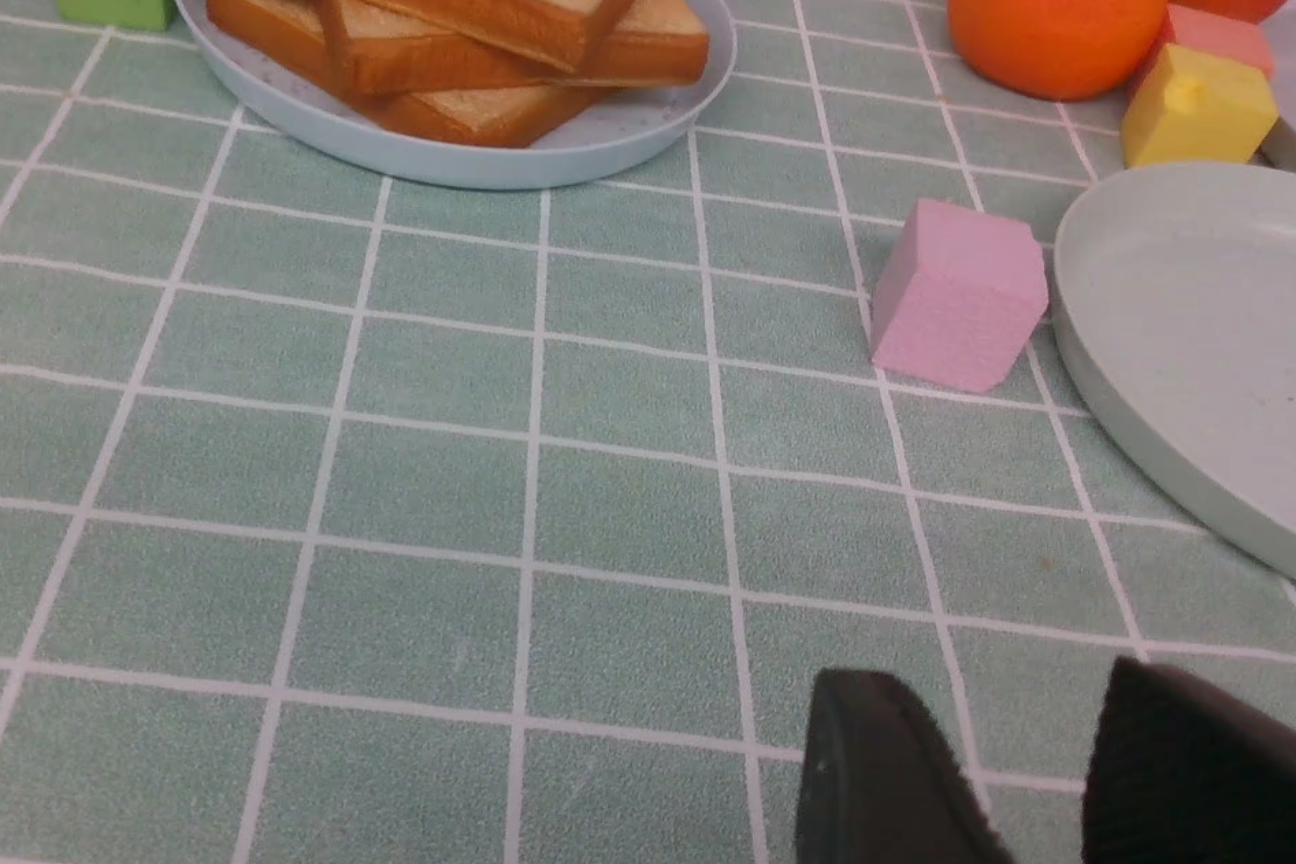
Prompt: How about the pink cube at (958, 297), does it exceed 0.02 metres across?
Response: yep

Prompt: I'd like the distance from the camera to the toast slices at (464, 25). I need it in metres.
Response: approximately 0.354 metres

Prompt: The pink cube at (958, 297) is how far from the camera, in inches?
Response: approximately 12.6 inches

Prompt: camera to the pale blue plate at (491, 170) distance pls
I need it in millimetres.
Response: approximately 363 millimetres

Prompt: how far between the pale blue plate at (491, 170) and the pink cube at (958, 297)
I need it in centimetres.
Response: approximately 13.6 centimetres

